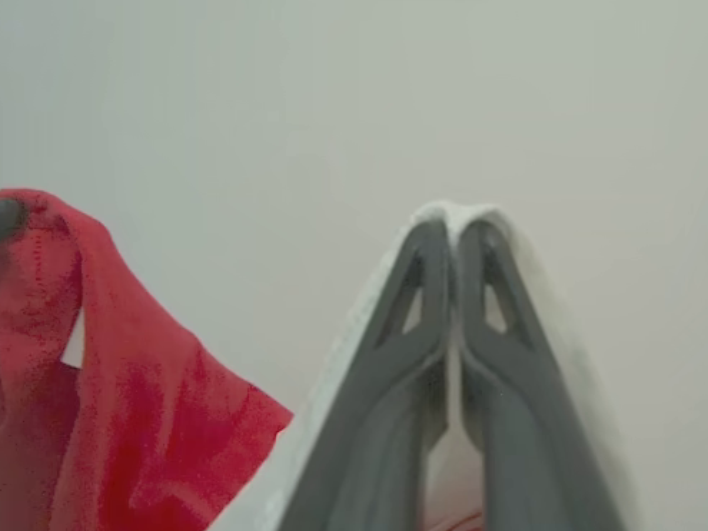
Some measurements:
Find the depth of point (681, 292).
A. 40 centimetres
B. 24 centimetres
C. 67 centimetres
A.
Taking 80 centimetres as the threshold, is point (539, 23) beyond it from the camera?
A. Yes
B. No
B.
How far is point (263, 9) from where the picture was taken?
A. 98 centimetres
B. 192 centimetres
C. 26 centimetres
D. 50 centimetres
D.
